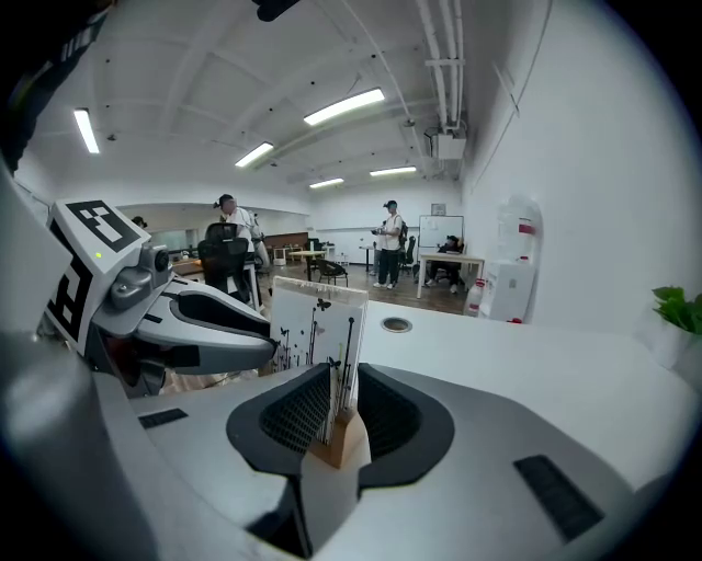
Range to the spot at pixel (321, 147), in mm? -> ~3140 millimeters
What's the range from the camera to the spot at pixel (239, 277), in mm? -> ~1479 millimeters
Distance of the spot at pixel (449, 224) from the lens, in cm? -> ~356.6 centimeters
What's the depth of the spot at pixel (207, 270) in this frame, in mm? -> ~1225 millimeters
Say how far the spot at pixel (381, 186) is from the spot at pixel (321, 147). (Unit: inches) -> ~83.7 inches
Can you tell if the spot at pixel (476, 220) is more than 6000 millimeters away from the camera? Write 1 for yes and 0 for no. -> 0
